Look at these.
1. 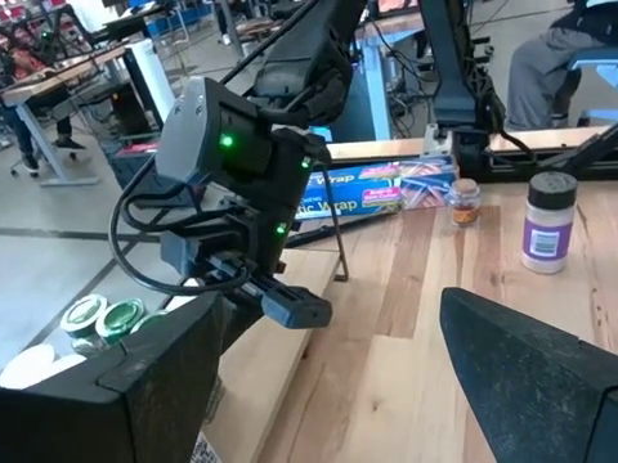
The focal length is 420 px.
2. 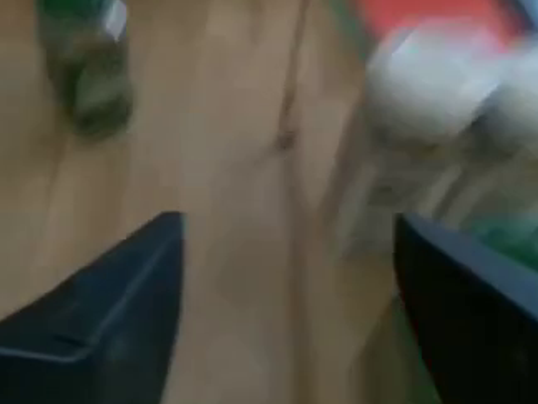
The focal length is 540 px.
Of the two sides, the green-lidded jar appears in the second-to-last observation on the left.
